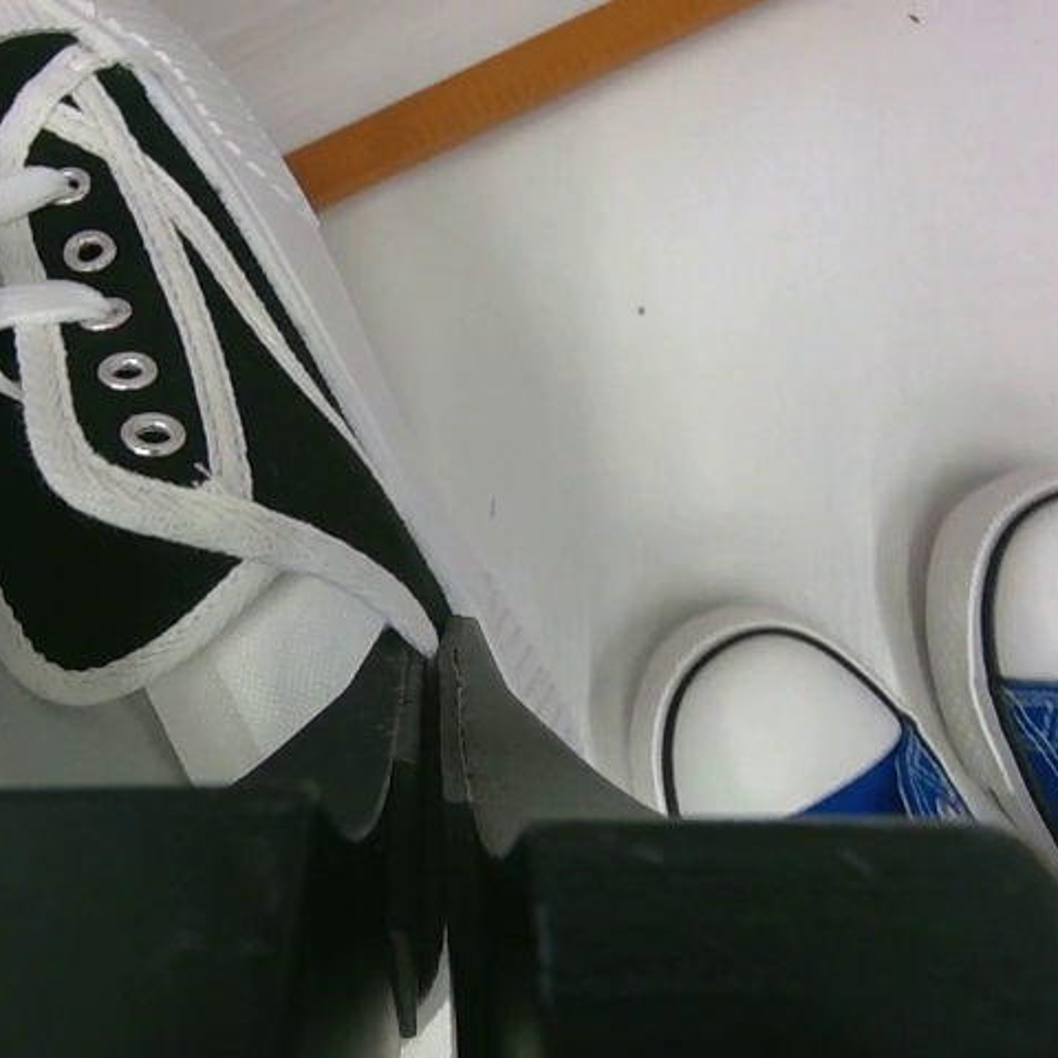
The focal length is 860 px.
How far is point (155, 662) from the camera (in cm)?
16.0
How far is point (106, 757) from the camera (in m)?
0.159
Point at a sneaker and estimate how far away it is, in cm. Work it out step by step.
Location: (757, 717)
Edge pixels: (633, 714), (907, 714)
Apparent size = 907 - 633 = 274 px
Actual size ≈ 7.6 cm
Depth = focal length * actual size / apparent size = 860 * 7.6 / 274 = 23.9 cm
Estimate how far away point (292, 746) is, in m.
0.091
